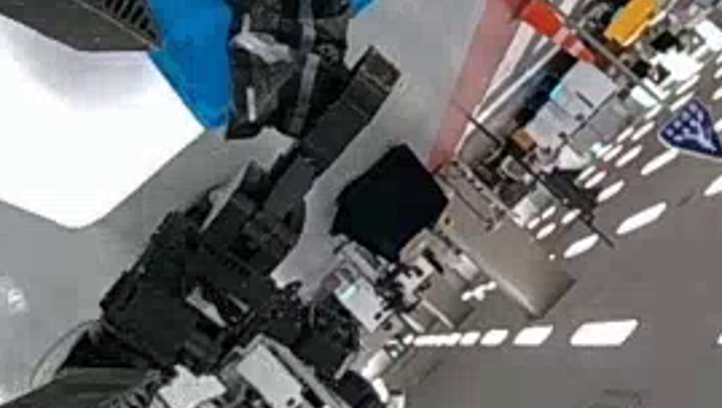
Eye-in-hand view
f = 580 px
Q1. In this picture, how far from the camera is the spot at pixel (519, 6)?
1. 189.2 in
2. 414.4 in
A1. 1. 189.2 in

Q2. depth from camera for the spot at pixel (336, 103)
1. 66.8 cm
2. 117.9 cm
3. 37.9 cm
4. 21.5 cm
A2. 3. 37.9 cm

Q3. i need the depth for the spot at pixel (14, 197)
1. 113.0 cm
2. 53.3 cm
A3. 2. 53.3 cm

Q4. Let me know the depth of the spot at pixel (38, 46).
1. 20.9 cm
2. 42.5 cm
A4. 2. 42.5 cm

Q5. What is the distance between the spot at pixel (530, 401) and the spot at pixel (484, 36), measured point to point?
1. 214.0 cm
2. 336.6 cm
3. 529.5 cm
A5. 2. 336.6 cm

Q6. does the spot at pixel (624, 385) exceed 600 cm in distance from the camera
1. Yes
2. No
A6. 2. No

